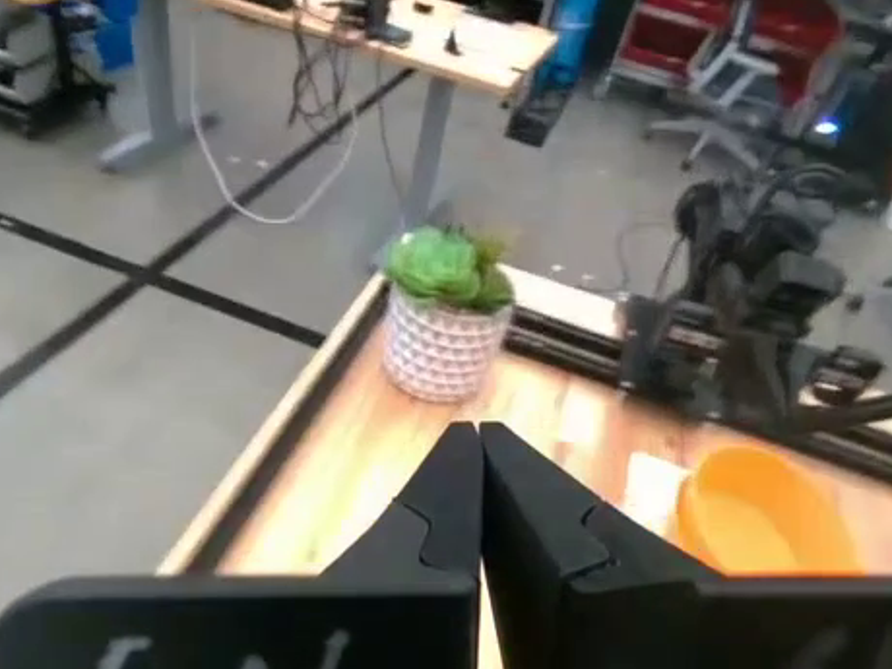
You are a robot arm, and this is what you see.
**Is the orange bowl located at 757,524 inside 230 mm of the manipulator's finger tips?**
No.

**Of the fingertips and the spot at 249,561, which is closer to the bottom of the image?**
The spot at 249,561.

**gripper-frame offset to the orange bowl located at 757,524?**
Right 230 mm, down 219 mm and forward 284 mm.

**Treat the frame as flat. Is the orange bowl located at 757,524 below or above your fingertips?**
Below.

